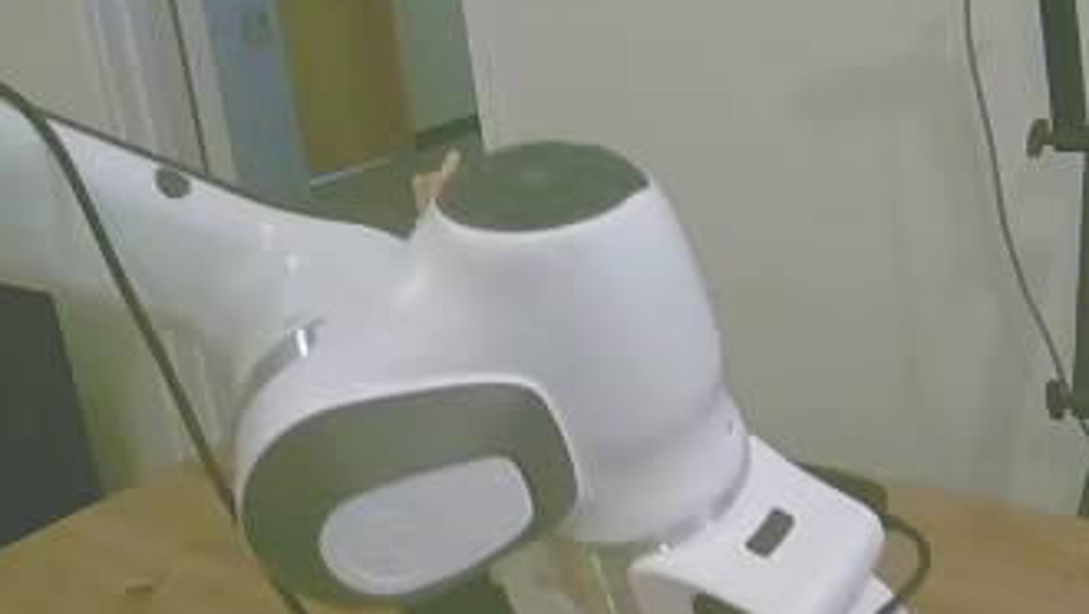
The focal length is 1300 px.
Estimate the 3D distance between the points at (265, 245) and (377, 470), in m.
0.137
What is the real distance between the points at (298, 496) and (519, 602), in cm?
21.0
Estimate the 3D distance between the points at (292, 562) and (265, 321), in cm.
9.7
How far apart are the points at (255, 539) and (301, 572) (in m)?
0.019
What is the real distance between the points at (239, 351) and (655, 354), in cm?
16.6
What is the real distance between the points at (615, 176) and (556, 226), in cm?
3.3
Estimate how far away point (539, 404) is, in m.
0.426
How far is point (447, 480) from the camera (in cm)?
41.6
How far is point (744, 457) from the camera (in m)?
0.484
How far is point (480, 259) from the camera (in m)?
0.418
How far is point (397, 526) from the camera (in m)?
0.421
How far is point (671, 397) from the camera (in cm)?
44.4
